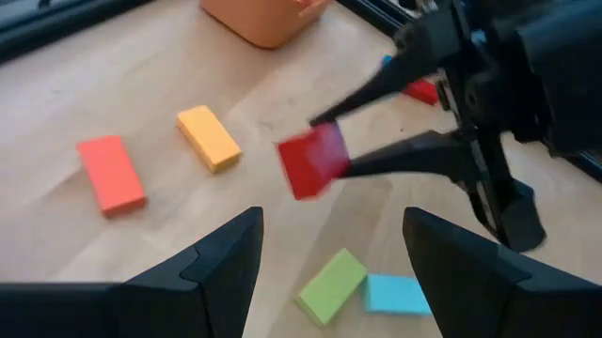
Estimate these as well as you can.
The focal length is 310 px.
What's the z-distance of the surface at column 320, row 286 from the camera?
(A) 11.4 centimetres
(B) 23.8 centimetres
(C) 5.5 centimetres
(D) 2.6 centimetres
(B)

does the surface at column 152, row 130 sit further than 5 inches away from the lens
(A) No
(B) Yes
(B)

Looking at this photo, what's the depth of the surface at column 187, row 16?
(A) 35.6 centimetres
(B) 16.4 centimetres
(A)

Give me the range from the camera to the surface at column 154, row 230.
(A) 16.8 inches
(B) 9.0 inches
(B)

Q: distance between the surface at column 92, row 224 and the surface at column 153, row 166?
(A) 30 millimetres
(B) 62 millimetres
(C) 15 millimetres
(B)

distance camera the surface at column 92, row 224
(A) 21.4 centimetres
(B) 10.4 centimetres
(A)

